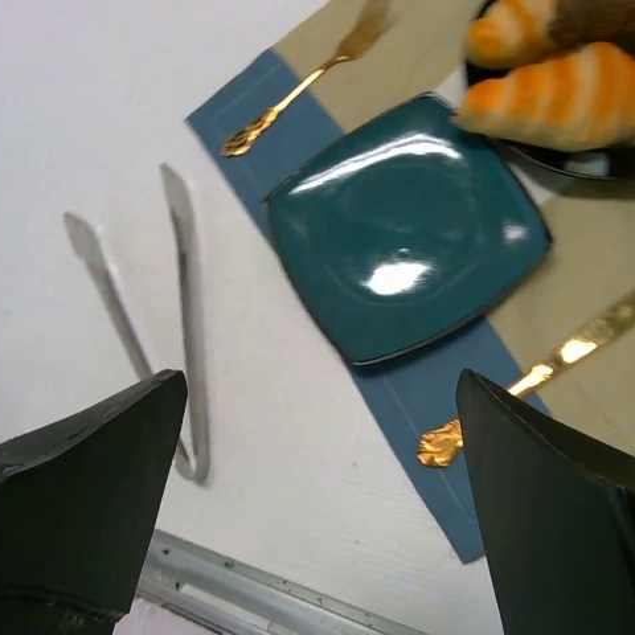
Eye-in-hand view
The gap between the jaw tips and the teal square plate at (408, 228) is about 271 mm.
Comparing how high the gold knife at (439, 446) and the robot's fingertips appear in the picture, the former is lower.
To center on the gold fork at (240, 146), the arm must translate left.
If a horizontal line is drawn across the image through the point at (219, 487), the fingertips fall above it.
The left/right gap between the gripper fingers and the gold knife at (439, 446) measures 75 mm right.
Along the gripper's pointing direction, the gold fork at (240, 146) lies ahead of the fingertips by 349 mm.
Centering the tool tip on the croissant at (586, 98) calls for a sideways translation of 167 mm right.
